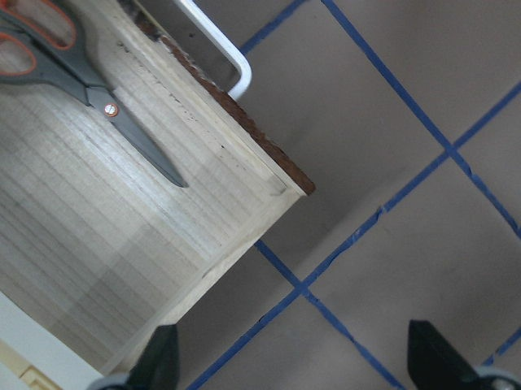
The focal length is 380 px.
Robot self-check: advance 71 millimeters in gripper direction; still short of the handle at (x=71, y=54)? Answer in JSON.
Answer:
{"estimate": true}
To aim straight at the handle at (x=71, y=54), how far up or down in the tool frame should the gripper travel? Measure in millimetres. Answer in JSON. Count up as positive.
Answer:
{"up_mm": 153}
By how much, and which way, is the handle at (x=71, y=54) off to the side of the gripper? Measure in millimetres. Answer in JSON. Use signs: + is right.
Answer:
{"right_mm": -157}
